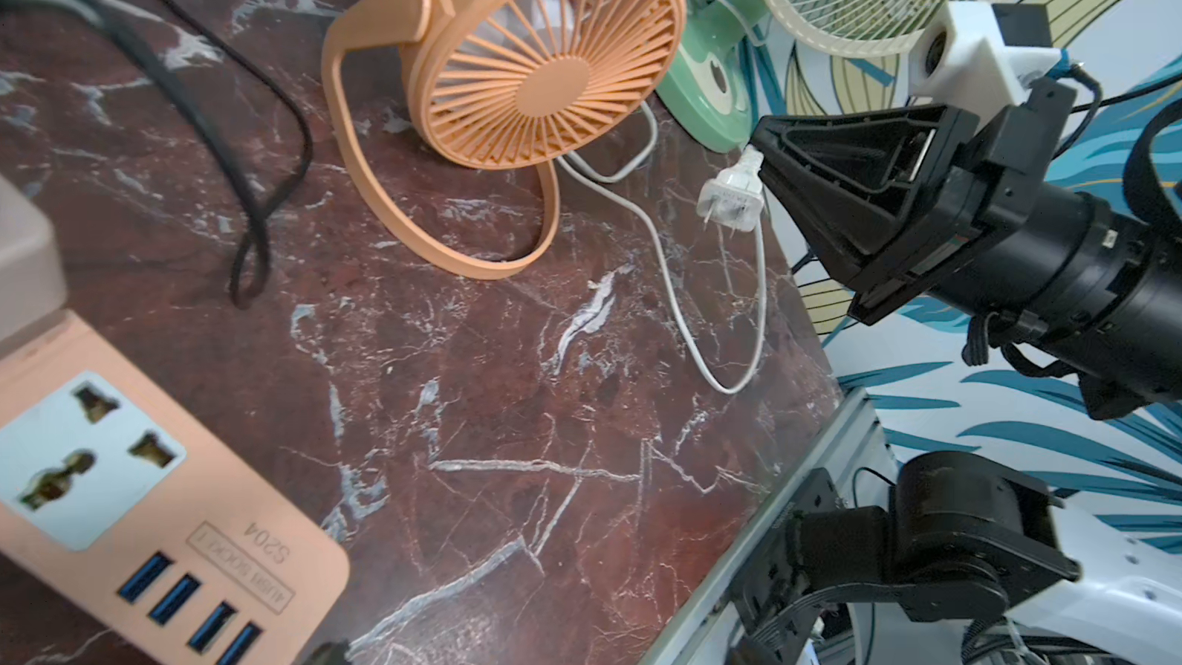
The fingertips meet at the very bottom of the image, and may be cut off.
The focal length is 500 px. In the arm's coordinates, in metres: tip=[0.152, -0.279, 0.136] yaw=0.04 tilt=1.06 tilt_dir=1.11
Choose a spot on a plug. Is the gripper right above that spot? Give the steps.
Plug: at (729, 199)
Spot straight below the gripper: (316, 634)
Gap right in the picture ≈ 0.128 m
Gap up in the picture ≈ 0.180 m
Picture right, in the arm's axes = (cos(yaw), sin(yaw)) = (cos(0.04), sin(0.04)) = (0.999, 0.040)
Picture up, in the arm's axes = (-sin(yaw), cos(yaw)) = (-0.040, 0.999)
Move = gap right × picture right + gap up × picture up = 0.128 × (0.999, 0.040) + 0.180 × (-0.040, 0.999) = (0.121, 0.185) m
New position = tip + move = (0.152, -0.279) + (0.121, 0.185) = (0.273, -0.094) m
Distance to move = √(0.121² + 0.185²) = 0.221 m
Lined up (within 0.02 m)? 0.221 ≥ 0.02, so no
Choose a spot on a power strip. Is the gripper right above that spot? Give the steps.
Power strip: at (41, 443)
Spot straight below the gripper: (316, 634)
Gap right in the picture ≈ -0.086 m
Gap up in the picture ≈ 0.045 m
Picture right, in the arm's axes = (cos(yaw), sin(yaw)) = (cos(0.04), sin(0.04)) = (0.999, 0.040)
Picture up, in the arm's axes = (-sin(yaw), cos(yaw)) = (-0.040, 0.999)
Move = gap right × picture right + gap up × picture up = -0.086 × (0.999, 0.040) + 0.045 × (-0.040, 0.999) = (-0.088, 0.042) m
New position = tip + move = (0.152, -0.279) + (-0.088, 0.042) = (0.064, -0.237) m
Distance to move = √((-0.088)² + 0.042²) = 0.098 m
Lined up (within 0.02 m)? 0.098 ≥ 0.02, so no
